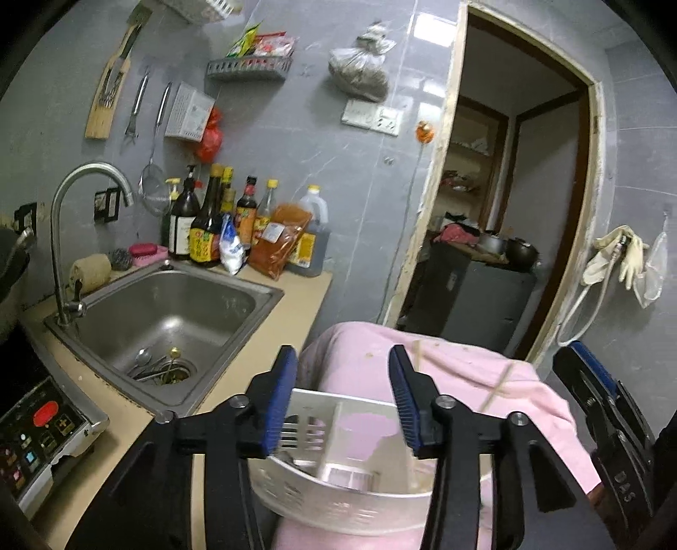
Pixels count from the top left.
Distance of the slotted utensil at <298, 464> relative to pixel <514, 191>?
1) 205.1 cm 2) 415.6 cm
1
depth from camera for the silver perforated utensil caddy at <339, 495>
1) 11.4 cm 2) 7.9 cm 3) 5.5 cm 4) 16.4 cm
1
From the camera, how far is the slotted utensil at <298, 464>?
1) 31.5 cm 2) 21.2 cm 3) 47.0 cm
2
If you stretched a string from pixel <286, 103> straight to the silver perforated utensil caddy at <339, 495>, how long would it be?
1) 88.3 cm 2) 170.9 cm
1
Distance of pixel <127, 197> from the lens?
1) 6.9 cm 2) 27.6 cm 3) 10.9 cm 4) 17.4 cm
2
